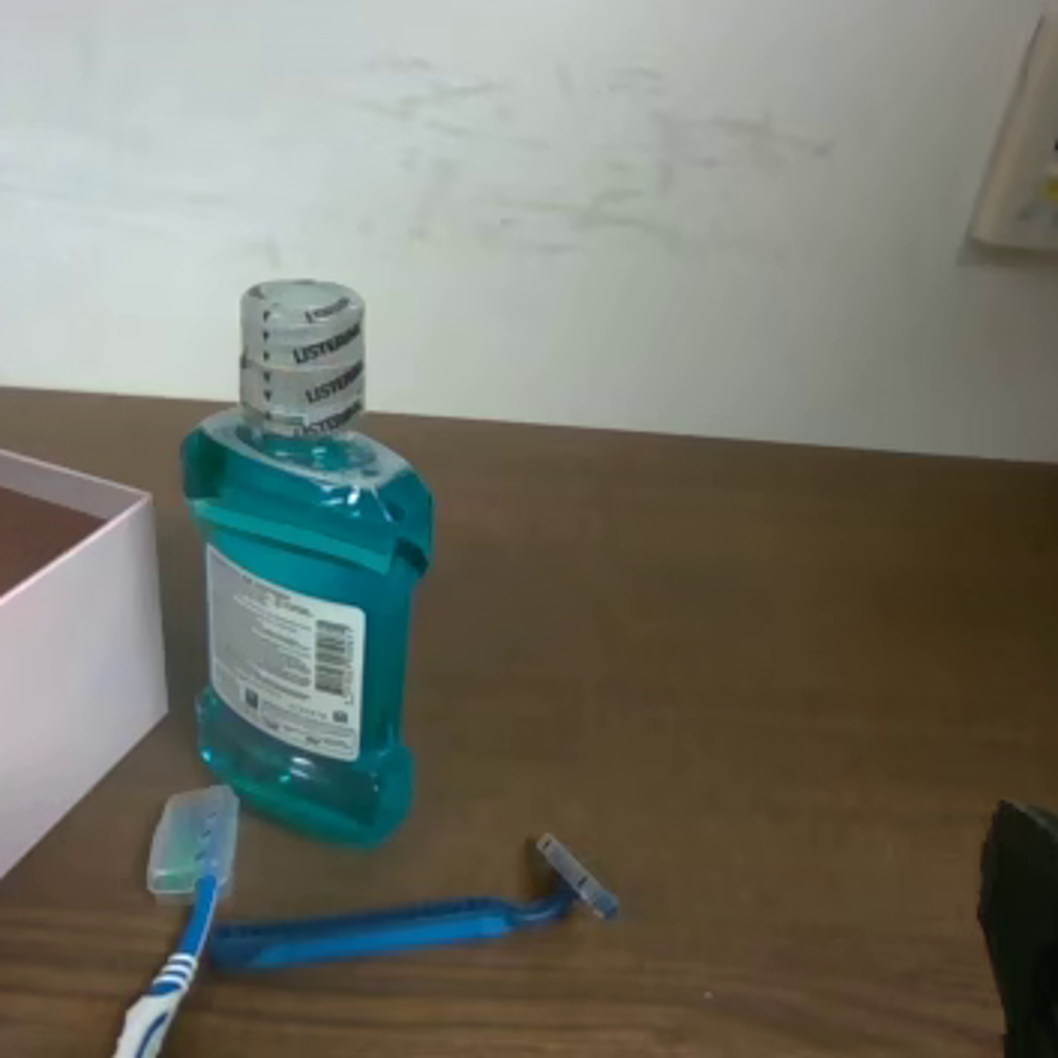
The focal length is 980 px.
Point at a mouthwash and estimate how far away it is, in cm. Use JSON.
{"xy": [310, 502], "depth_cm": 25.3}
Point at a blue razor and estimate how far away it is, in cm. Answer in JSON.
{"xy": [250, 948], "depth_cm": 27.0}
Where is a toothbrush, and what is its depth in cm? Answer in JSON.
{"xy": [196, 837], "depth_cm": 30.1}
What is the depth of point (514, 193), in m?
0.565
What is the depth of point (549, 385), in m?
0.625
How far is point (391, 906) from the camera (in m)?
0.298
